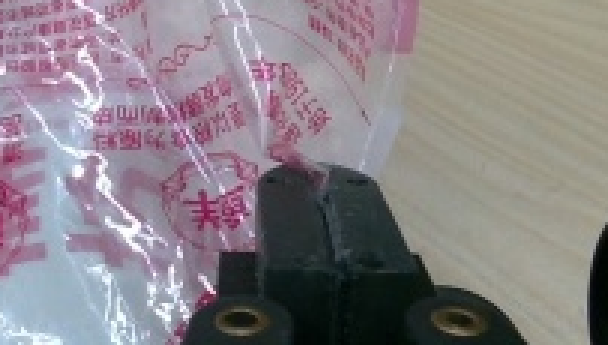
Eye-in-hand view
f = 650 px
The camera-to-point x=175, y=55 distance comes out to 6.4 inches.
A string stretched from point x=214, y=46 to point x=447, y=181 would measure 5.3 inches.
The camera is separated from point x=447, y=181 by 10.3 inches.
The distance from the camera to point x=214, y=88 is 6.3 inches.
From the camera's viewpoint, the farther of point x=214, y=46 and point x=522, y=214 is point x=522, y=214.
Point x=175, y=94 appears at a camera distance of 6.4 inches.
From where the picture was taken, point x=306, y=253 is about 3.4 inches away.
